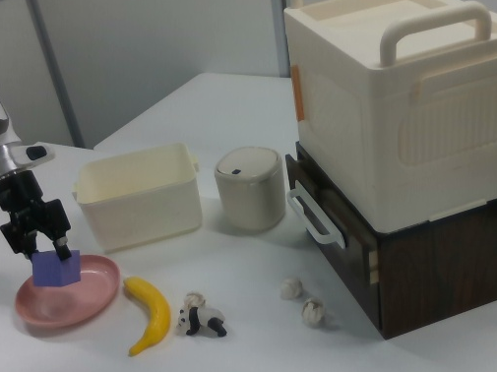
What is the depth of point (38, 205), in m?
1.053
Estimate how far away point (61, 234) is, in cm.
105.3
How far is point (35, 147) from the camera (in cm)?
105.6
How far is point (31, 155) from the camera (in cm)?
105.3
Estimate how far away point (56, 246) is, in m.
1.058
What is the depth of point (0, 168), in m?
1.028
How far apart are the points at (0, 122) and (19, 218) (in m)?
0.186
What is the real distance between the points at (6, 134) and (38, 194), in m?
0.117
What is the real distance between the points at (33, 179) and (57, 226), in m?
0.102
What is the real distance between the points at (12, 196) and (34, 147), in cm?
9.5
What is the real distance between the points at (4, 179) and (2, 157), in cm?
3.9
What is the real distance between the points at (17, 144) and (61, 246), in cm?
19.6
